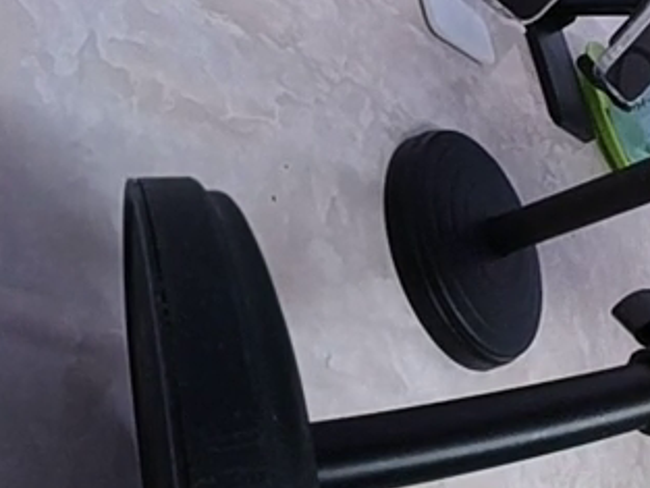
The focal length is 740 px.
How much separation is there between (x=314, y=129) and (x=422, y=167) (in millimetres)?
56

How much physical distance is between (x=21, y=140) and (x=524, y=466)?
0.869 ft

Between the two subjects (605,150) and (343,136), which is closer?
(343,136)

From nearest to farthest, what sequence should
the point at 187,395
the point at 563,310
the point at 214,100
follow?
the point at 187,395
the point at 214,100
the point at 563,310

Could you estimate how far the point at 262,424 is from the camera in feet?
0.28

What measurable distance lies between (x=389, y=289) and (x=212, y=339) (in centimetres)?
20.4

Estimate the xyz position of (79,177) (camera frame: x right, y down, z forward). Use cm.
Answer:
(-6.8, -1.8, 19.5)

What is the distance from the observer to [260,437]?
0.276ft

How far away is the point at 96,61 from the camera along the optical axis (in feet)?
0.69

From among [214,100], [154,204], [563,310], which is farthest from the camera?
[563,310]

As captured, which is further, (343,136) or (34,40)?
(343,136)

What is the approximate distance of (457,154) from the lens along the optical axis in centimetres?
33.6

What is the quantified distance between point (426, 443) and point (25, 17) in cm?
16.0

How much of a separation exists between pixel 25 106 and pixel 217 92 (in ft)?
0.25

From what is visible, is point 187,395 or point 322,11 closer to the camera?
point 187,395

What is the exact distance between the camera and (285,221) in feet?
0.83

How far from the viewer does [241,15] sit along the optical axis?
0.27m

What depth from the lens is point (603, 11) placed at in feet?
1.69

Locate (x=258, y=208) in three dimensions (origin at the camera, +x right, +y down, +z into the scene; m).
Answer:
(-0.022, -0.012, 0.246)

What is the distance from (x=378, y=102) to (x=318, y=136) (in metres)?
0.05

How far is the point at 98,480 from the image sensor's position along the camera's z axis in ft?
0.56

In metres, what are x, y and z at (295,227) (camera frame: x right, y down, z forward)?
(-0.010, -0.006, 0.257)

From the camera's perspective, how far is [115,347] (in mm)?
187
